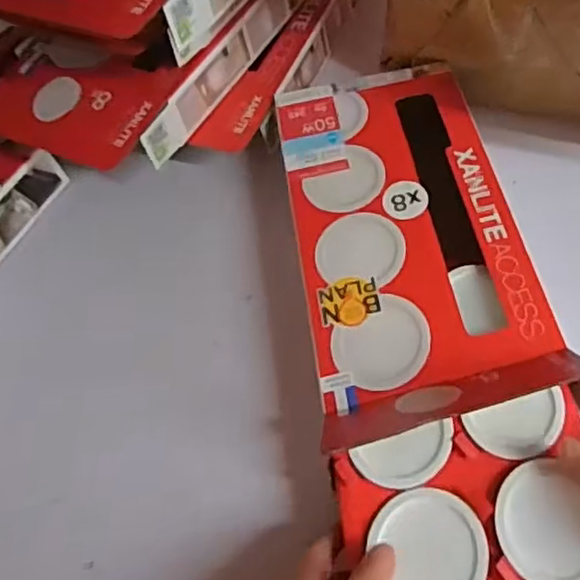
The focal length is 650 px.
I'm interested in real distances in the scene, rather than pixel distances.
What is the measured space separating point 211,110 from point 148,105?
0.075 m

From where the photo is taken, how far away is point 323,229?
55.8 centimetres

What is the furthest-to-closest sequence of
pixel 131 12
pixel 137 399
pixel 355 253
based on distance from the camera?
pixel 137 399 > pixel 355 253 > pixel 131 12

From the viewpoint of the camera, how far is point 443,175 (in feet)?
1.825

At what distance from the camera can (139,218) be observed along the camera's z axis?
66.7 centimetres

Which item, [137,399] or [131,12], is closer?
[131,12]

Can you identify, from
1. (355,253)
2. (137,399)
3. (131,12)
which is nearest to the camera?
(131,12)

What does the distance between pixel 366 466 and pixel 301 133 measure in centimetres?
30.3

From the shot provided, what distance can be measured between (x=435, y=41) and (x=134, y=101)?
0.953ft

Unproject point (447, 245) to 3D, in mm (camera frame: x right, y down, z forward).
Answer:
(131, -38, 528)

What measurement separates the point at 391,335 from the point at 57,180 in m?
0.406

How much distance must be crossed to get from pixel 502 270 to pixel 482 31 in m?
0.236

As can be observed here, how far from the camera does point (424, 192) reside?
1.814 feet

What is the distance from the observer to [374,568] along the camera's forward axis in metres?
0.406

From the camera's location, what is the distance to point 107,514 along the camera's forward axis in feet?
1.921

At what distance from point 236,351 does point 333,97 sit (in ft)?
0.828

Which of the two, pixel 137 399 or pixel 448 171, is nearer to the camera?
pixel 448 171

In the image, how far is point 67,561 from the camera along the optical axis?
1.912 feet

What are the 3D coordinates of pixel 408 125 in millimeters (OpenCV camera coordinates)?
(113, -156, 588)

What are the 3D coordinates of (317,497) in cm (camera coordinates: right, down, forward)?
(2.7, 14.4, 52.6)

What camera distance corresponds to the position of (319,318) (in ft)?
1.713

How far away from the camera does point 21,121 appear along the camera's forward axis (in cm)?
63.0

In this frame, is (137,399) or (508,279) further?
(137,399)
